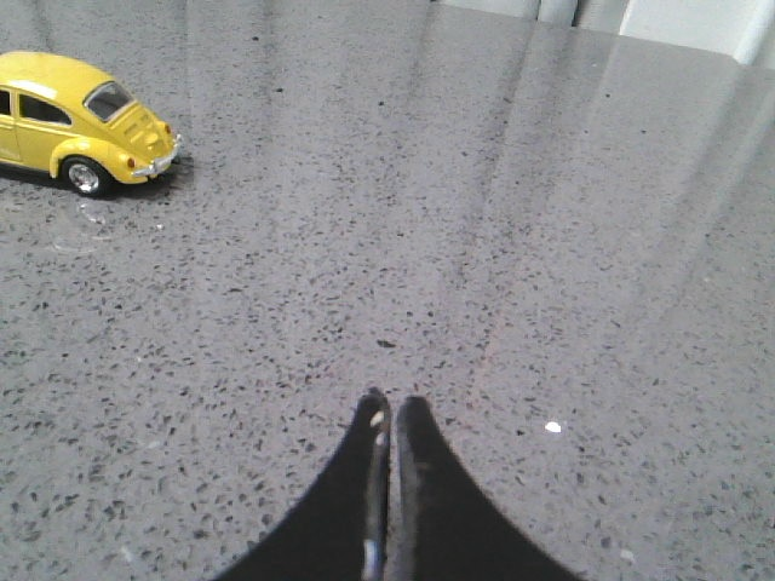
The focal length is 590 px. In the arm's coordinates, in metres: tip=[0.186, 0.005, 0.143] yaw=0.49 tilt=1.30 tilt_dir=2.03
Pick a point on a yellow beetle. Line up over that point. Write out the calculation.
Yellow beetle: pixel (74, 126)
Where the gripper would land: (371, 575)
Error right in the picture ≈ -0.124 m
Error up in the picture ≈ 0.156 m
Picture right, in the arm's axes = (cos(yaw), sin(yaw)) = (cos(0.49), sin(0.49)) = (0.882, 0.471)
Picture up, in the arm's axes = (-sin(yaw), cos(yaw)) = (-0.471, 0.882)
Move = error right · picture right + error up · picture up = -0.124 · (0.882, 0.471) + 0.156 · (-0.471, 0.882) = (-0.183, 0.079) m
Target = tip + move = (0.186, 0.005) + (-0.183, 0.079) = (0.003, 0.084) m
Distance to move = √((-0.183)² + 0.079²) = 0.199 m
Lined up before the move (within 0.02 m)? 0.199 ≥ 0.02, so no
